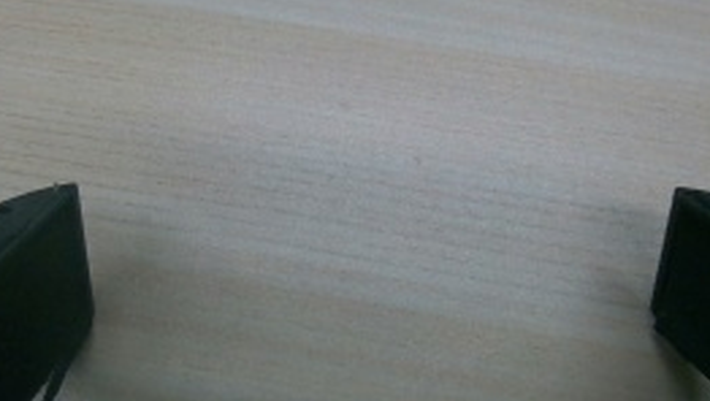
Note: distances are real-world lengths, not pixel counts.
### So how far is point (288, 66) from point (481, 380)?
7.7 cm

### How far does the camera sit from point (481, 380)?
10.9 cm

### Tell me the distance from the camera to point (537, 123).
13.1 cm

